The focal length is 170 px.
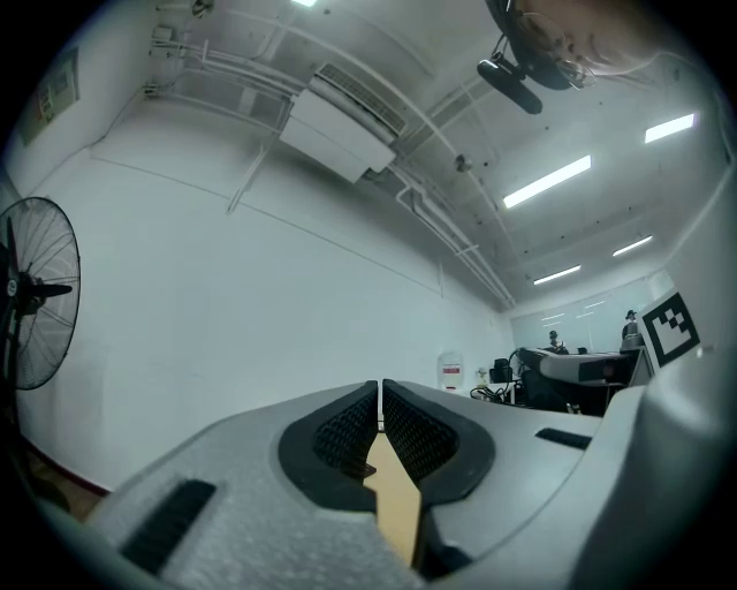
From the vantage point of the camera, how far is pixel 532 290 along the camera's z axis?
4.26 m

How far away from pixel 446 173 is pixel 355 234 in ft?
5.83

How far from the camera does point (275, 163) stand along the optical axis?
50.95 inches

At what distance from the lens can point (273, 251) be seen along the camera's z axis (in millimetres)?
1114

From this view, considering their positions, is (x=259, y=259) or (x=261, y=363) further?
(x=259, y=259)

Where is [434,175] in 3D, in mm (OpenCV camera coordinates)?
(917, -1753, 2180)

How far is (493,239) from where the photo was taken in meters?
3.40

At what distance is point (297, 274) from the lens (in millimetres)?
1190

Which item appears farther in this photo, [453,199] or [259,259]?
[453,199]

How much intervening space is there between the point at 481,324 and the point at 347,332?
326.2cm

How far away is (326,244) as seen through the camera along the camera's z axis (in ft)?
4.66

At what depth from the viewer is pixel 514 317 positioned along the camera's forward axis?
4572 mm

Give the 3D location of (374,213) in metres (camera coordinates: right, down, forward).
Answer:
(0.032, -0.988, 1.996)

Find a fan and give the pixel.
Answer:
[35,288]

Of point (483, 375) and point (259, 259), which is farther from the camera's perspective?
point (483, 375)

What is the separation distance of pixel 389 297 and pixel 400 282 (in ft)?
0.90

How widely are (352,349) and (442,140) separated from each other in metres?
2.04

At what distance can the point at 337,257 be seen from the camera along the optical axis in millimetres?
1462
